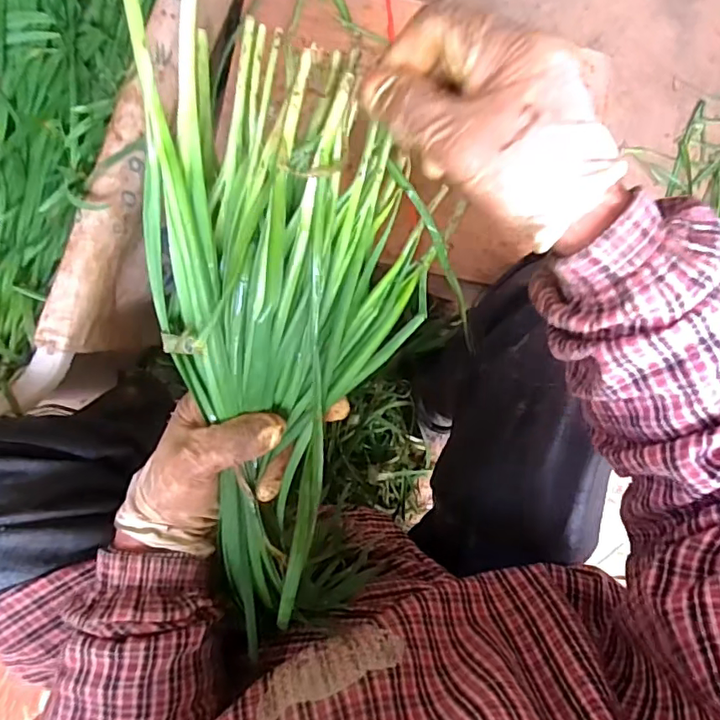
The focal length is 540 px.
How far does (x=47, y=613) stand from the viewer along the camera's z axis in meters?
0.378

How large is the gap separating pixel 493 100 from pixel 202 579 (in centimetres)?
32.5

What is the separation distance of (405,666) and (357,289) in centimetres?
22.3

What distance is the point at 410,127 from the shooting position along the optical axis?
0.262 meters

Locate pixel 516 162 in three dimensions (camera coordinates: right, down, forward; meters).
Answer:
(0.070, -0.088, 0.244)

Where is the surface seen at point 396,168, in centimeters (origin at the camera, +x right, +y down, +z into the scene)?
(2.3, -11.4, 33.0)

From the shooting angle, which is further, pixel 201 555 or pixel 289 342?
pixel 201 555

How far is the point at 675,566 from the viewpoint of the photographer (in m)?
0.274

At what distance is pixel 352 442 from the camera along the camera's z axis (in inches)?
29.50

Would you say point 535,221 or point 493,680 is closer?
point 535,221

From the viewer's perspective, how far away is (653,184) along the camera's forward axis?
2.932ft

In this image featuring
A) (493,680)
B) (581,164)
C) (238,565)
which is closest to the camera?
(581,164)

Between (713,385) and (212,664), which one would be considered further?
(212,664)

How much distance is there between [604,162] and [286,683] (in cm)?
32.1

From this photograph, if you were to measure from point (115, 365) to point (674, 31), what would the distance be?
101.9 cm

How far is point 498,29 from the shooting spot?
23.8 centimetres

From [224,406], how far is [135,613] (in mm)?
131

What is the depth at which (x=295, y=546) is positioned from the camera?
32.4cm

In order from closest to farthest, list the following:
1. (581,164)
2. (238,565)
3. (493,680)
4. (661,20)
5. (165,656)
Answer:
(581,164) → (493,680) → (165,656) → (238,565) → (661,20)

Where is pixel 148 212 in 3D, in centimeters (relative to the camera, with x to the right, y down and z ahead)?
(-10.5, -7.3, 28.3)

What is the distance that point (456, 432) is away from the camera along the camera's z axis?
52.6cm

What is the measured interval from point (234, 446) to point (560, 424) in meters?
0.260

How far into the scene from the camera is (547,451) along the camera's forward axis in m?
0.430
